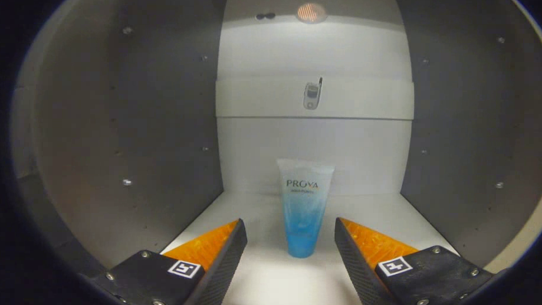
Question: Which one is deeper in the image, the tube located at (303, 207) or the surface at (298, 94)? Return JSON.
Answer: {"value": "surface at (298, 94)"}

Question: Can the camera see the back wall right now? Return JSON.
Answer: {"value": true}

